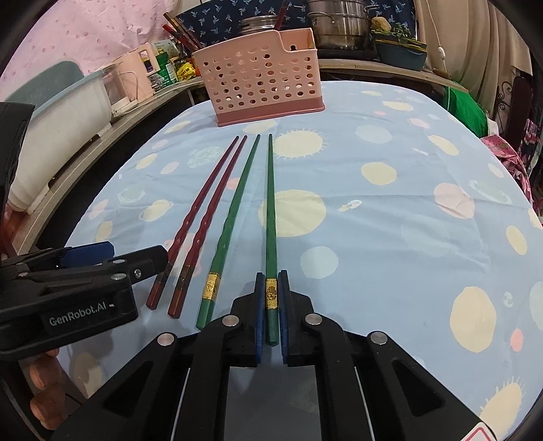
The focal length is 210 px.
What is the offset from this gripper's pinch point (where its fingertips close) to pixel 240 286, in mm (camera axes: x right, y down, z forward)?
(-22, 1, 1)

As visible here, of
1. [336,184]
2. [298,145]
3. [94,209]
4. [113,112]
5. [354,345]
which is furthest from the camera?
[113,112]

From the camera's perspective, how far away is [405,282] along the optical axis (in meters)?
0.108

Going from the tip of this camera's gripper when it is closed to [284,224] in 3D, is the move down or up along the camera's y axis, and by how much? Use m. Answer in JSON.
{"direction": "up", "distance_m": 0.039}

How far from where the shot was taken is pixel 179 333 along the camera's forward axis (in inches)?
4.50

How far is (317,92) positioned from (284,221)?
0.792ft

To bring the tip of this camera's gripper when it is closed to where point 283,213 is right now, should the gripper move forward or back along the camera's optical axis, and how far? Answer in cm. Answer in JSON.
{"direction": "forward", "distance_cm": 3.5}

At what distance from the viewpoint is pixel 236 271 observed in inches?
5.42

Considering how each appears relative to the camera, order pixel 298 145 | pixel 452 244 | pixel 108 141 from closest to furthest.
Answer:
pixel 452 244 < pixel 298 145 < pixel 108 141

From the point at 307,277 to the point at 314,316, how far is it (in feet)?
0.159

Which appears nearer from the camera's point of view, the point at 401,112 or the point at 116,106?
the point at 401,112

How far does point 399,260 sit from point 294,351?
0.096 meters

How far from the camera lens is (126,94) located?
0.509 m

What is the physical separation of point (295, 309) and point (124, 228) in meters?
0.215

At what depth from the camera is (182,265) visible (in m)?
0.147

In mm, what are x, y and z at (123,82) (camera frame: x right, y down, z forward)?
(-552, -536, 483)

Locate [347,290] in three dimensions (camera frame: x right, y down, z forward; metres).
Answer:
(0.044, 0.037, 0.115)

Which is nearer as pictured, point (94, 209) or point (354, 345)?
point (354, 345)

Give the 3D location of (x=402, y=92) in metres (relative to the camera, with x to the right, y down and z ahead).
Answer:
(0.308, -0.323, 0.350)

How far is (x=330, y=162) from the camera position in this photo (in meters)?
0.195

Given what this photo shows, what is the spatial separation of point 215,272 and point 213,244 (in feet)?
0.091

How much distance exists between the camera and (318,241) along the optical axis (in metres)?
0.141

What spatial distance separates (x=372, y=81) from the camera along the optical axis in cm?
58.3

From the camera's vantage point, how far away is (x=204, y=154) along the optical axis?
0.260 m

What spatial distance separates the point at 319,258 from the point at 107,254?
0.177 metres

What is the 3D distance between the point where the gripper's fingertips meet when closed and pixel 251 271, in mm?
19

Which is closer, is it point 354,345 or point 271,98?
point 354,345
